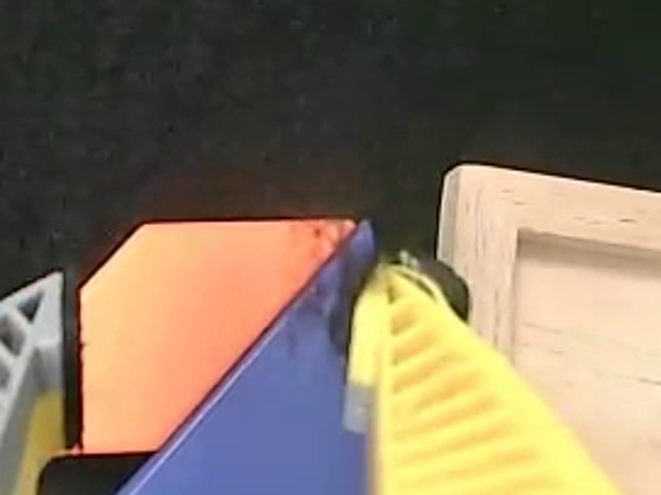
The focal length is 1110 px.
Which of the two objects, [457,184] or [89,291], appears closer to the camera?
[89,291]

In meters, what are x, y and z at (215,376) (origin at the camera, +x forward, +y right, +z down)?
(0.165, -0.017, 0.019)

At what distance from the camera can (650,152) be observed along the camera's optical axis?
0.645 ft

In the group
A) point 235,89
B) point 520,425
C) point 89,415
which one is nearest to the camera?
point 520,425

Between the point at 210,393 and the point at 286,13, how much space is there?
0.216 ft

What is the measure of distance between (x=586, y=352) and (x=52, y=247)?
0.086m

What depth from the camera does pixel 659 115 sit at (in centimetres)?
19.8

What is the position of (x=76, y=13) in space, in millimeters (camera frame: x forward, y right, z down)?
(178, -42, -39)

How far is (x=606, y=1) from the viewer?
20.0cm

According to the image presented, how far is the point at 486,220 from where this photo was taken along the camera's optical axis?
18.3 centimetres

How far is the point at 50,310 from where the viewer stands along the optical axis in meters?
0.122

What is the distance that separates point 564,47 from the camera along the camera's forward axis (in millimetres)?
197

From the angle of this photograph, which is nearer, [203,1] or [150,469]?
[150,469]

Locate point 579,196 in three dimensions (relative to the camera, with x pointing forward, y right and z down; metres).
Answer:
(0.187, 0.039, -0.009)

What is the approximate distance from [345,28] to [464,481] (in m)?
0.103

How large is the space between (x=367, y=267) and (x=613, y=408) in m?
0.045

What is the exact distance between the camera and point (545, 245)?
0.188m

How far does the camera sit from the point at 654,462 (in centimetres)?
18.7

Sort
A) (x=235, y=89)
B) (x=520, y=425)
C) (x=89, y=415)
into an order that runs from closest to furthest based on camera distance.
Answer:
1. (x=520, y=425)
2. (x=89, y=415)
3. (x=235, y=89)

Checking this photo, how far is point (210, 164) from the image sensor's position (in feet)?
0.588

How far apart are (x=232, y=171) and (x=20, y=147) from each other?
3.5 centimetres

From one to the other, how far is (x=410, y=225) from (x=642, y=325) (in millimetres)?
39
